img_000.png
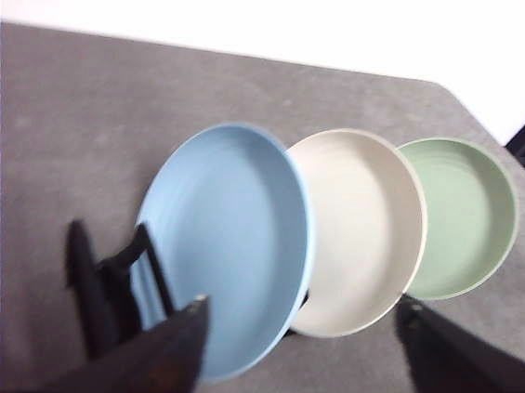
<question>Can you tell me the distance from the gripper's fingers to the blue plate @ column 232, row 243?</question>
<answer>23.3 cm</answer>
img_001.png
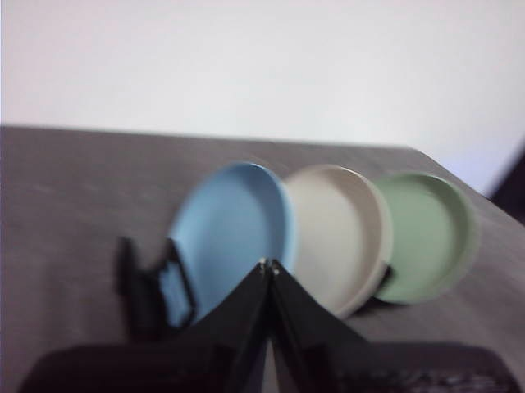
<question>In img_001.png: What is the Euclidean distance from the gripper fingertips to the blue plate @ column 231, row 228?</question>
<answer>30.0 cm</answer>
